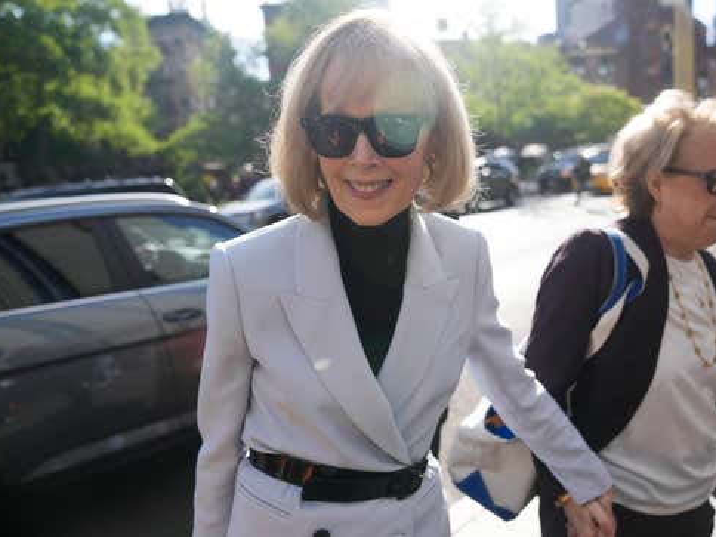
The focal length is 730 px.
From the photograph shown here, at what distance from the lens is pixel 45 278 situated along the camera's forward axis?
11.8 ft

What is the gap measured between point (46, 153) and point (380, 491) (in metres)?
39.1

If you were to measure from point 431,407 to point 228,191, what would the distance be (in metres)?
33.2

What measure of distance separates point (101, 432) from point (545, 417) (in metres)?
2.54

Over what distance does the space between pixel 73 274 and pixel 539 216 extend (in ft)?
56.9

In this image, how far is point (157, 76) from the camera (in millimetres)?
61137

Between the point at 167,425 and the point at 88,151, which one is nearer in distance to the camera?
the point at 167,425

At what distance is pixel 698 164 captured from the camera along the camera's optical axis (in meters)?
1.97

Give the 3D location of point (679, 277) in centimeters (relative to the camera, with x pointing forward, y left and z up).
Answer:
(195, -88, -2)

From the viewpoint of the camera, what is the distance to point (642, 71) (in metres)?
16.3

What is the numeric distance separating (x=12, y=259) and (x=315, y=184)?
2449mm

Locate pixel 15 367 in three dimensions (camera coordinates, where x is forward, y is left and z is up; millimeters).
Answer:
(3226, 1478, -428)

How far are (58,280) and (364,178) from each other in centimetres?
263

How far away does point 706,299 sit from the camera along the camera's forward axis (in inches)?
77.7

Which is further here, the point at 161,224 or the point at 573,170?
the point at 573,170

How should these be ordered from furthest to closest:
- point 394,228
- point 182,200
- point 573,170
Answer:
point 573,170
point 182,200
point 394,228

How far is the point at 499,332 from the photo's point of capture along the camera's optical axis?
166cm

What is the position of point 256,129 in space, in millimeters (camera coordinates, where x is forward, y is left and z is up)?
(40076, 5504, 7584)

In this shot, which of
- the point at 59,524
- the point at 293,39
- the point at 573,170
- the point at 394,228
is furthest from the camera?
the point at 293,39

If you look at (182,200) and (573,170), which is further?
(573,170)

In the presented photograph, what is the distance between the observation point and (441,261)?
1.58 metres

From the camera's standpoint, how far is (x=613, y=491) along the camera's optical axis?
1738 mm

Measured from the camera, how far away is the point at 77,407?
342 cm
